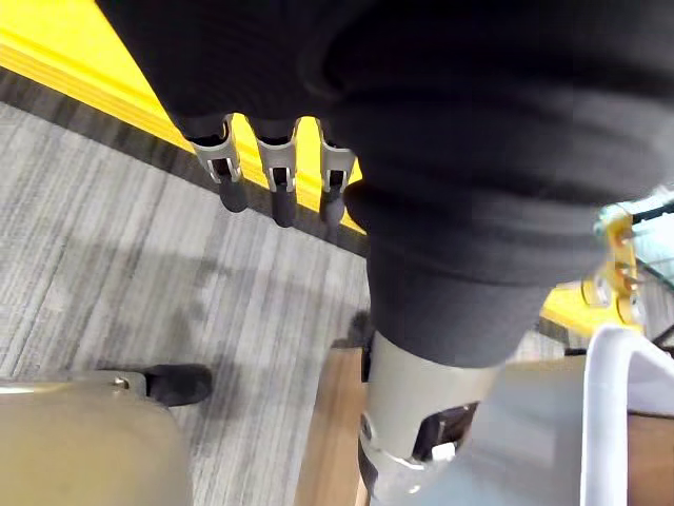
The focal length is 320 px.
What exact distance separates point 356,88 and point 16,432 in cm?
21.9

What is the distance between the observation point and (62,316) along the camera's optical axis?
0.479m

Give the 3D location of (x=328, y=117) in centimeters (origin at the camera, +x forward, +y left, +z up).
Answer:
(7.1, 0.4, 3.3)

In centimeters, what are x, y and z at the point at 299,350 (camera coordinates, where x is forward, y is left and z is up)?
(64.1, 9.0, -17.8)

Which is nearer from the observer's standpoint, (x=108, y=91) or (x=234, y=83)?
(x=234, y=83)

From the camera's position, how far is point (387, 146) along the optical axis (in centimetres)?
5.8

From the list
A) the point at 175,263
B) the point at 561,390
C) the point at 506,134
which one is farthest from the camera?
the point at 175,263

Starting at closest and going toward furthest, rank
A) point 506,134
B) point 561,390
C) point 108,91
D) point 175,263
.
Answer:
point 506,134 < point 561,390 < point 108,91 < point 175,263

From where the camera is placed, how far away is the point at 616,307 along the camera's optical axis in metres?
0.862

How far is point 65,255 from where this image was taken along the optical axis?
1.627ft

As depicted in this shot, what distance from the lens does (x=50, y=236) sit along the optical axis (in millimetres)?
491

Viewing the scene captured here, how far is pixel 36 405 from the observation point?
175 mm

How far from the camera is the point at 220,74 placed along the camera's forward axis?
73 mm

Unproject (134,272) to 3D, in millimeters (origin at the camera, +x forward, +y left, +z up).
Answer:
(535, 353, -17)

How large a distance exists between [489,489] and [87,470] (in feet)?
1.243

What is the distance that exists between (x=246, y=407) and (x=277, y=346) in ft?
0.386

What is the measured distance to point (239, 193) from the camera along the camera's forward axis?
6.95 inches

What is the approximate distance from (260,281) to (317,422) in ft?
0.985

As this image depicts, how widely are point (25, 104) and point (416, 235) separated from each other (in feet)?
2.417

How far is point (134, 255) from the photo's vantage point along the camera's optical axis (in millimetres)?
540

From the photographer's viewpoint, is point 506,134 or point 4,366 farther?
point 4,366

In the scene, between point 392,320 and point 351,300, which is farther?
point 351,300

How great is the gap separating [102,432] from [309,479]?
519mm
